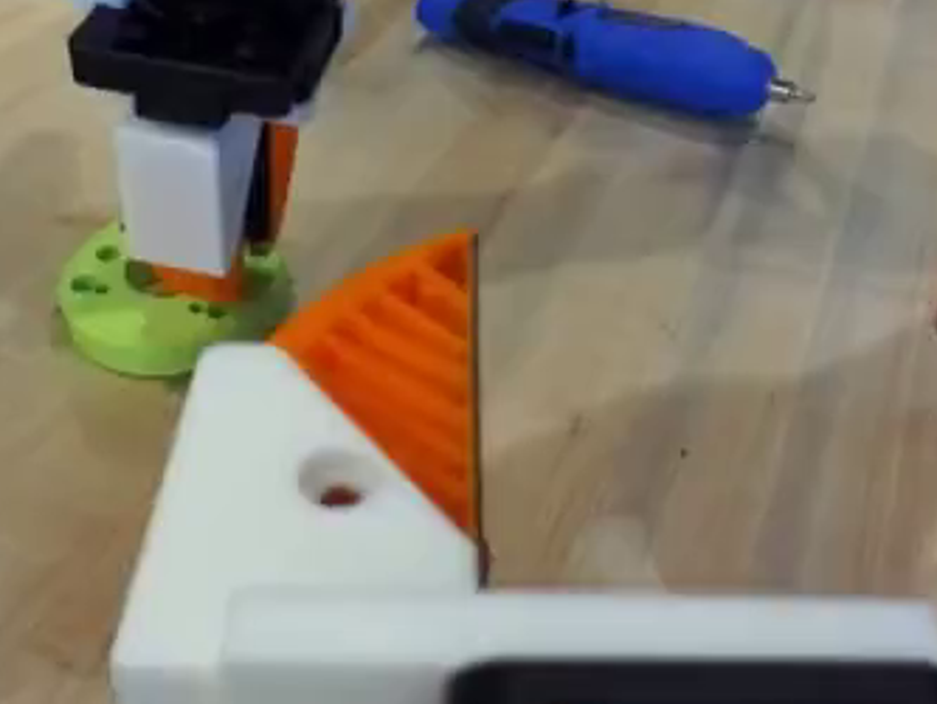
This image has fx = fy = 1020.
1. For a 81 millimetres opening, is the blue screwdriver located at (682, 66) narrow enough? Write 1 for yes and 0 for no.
1
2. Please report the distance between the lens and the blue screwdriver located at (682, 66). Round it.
21 inches
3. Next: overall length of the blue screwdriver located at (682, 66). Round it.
9 inches
